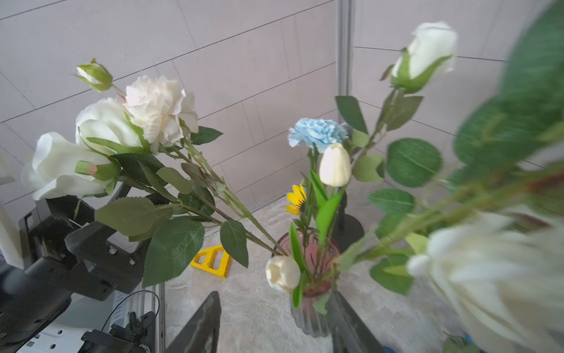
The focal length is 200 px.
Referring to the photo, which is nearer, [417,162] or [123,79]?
[417,162]

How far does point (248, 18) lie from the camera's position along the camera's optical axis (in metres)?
0.46

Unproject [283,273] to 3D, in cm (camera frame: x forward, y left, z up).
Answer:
(19.0, -0.9, -7.9)

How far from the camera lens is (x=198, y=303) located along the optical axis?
0.49 meters

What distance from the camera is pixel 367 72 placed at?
1.790 ft

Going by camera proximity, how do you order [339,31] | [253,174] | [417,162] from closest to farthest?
1. [417,162]
2. [339,31]
3. [253,174]

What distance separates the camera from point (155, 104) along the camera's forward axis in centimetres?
18.0

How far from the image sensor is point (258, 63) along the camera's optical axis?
51.2cm

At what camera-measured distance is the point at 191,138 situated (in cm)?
24.0

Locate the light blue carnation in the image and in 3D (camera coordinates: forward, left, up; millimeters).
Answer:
(317, 132), at (224, -49, 55)

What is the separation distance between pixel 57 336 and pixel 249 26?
0.66m

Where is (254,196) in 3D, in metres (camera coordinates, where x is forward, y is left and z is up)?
(0.732, 0.073, -0.042)

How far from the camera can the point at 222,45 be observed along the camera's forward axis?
464 mm

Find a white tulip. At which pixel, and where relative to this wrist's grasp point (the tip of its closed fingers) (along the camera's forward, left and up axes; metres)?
(335, 165), offset (0.115, -0.065, 0.070)

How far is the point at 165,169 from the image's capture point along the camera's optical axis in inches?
7.60

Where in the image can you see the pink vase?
(308, 308)

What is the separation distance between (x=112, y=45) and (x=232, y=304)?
1.894 feet

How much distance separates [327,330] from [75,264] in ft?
1.27

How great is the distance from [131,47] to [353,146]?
18.78 inches

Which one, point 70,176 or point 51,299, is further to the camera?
point 51,299
